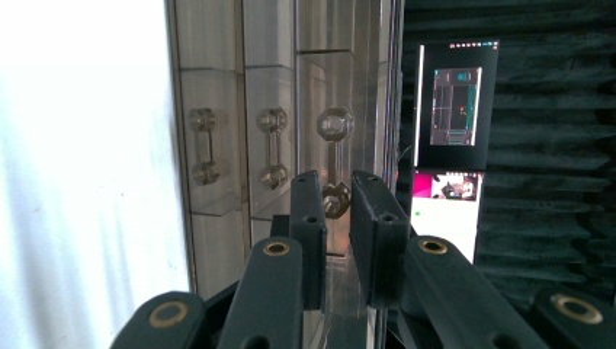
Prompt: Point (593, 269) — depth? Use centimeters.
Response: 175.8cm.

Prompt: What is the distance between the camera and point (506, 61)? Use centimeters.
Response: 165.6cm.

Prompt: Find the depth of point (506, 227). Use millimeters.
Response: 1806mm.

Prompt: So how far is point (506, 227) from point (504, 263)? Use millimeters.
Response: 224mm.

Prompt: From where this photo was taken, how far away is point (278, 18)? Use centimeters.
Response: 13.3cm.

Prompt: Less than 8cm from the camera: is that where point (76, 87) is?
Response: No.

